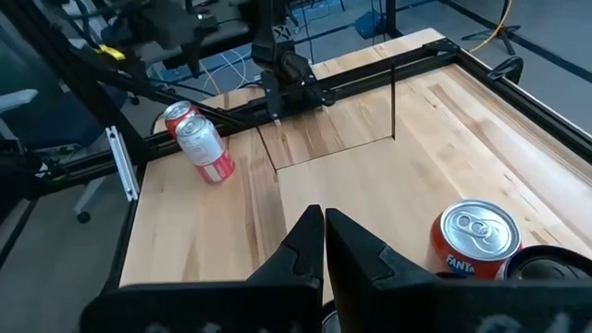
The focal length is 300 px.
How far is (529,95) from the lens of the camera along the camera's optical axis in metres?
0.525

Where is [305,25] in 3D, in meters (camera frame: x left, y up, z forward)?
(-0.038, 1.462, 3.103)

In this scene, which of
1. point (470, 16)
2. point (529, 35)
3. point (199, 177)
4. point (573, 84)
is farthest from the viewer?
point (470, 16)

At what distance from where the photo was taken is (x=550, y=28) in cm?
220.6

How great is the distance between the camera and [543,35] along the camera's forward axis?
2162 millimetres

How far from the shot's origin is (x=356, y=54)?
0.795 m

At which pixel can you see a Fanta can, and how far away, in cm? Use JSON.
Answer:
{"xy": [474, 238], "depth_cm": 22.6}

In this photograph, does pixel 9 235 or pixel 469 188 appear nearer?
pixel 469 188

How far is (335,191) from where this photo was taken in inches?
17.34

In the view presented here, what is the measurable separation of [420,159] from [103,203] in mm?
2109

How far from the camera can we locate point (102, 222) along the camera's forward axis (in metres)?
1.834

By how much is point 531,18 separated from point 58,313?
3.673 metres

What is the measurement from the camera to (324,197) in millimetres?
437

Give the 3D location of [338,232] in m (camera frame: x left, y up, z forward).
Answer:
(-0.010, -0.018, 0.084)

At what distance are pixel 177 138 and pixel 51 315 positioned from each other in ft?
5.235

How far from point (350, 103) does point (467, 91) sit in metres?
0.233

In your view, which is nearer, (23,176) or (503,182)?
(503,182)

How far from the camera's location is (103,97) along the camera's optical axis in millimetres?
558
